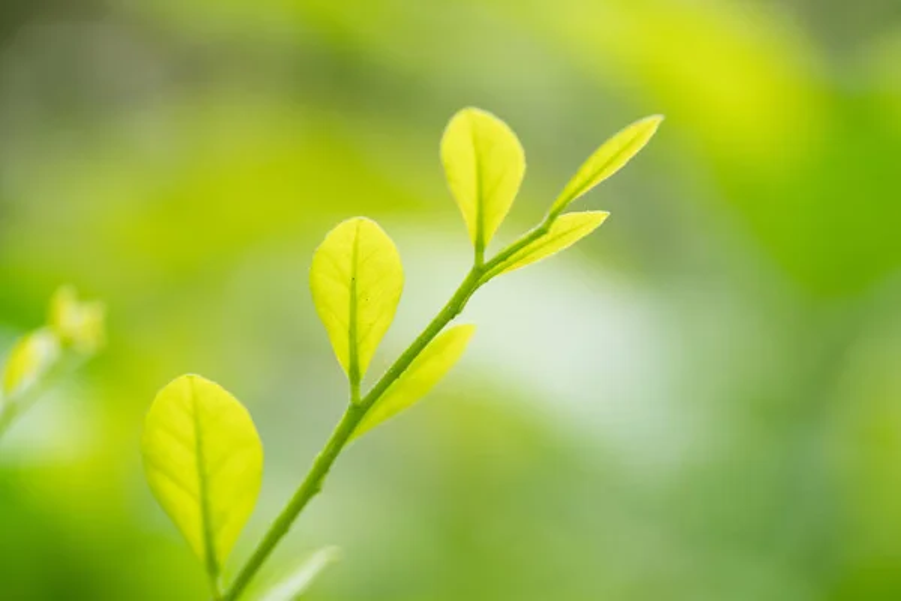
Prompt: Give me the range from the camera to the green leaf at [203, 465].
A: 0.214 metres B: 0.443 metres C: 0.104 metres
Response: A

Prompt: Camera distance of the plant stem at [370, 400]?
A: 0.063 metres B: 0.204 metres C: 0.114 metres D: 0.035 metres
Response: B

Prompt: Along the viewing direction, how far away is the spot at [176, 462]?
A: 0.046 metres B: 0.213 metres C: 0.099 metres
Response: B

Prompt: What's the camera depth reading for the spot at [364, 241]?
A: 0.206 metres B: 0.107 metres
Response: A

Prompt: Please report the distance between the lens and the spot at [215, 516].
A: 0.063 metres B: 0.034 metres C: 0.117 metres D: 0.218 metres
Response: D

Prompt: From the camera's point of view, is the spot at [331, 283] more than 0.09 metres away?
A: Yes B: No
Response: A

